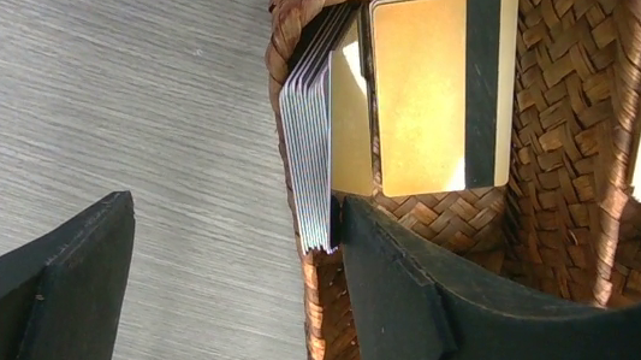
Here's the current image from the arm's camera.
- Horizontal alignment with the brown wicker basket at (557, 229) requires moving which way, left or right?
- Right.
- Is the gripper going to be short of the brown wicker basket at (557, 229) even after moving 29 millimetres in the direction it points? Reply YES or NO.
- NO
